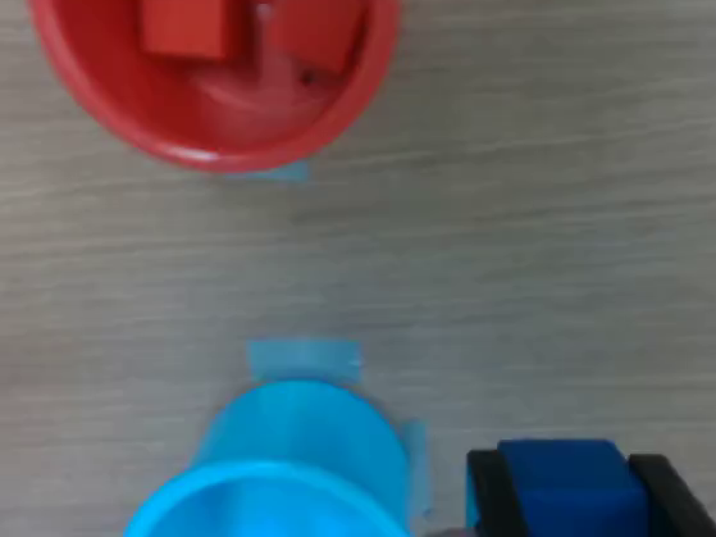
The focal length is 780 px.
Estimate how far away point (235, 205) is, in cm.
29.3
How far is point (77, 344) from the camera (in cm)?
31.1
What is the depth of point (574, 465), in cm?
15.6
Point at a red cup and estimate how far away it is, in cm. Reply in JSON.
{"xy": [254, 114], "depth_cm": 27.4}
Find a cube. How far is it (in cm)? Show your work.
Position in the image: (195, 17)
Edge pixels: (141, 15), (249, 15)
Apparent size = 249 - 141 = 108 px
Actual size ≈ 3.6 cm
Distance from the camera = focal length × actual size / apparent size = 780 × 3.6 / 108 = 26.0 cm
